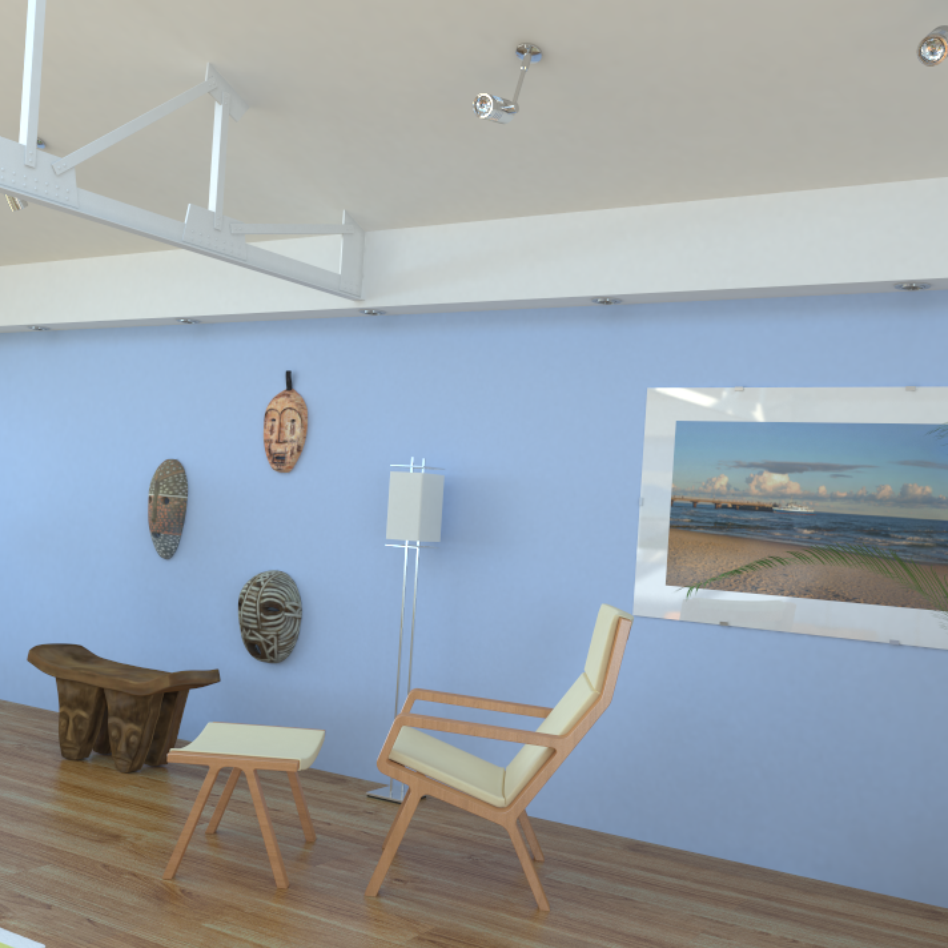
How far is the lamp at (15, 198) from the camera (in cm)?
542.9
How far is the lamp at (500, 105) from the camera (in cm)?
399.3
